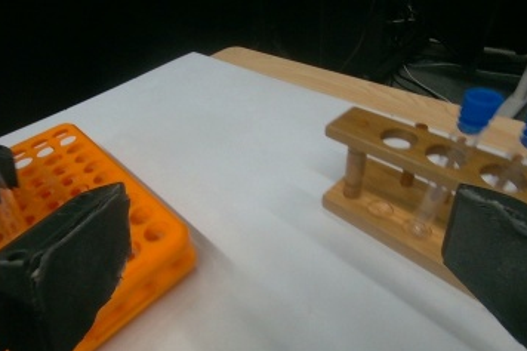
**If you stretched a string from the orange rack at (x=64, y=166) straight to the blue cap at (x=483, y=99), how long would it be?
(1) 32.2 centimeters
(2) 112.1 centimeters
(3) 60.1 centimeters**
(1)

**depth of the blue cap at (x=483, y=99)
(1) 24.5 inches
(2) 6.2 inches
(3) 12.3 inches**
(2)

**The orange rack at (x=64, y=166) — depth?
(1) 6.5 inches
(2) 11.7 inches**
(2)

